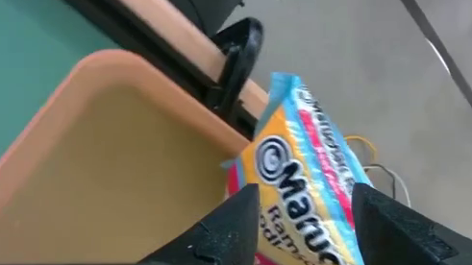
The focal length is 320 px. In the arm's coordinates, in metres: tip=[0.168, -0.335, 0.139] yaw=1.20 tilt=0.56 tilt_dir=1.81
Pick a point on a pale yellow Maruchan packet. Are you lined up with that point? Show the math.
Pale yellow Maruchan packet: at (305, 202)
Where the gripper would land: (210, 165)
Error right in the picture ≈ 0.022 m
Error up in the picture ≈ -0.010 m
Picture right, in the arm's axes = (cos(yaw), sin(yaw)) = (cos(1.20), sin(1.20)) = (0.362, 0.932)
Picture up, in the arm's axes = (-sin(yaw), cos(yaw)) = (-0.932, 0.362)
Move = error right × picture right + error up × picture up = 0.022 × (0.362, 0.932) + (-0.010) × (-0.932, 0.362) = (0.017, 0.017) m
New position = tip + move = (0.168, -0.335) + (0.017, 0.017) = (0.185, -0.318) m
Distance to move = √(0.017² + 0.017²) = 0.024 m
Lined up (within 0.02 m)? 0.024 ≥ 0.02, so no
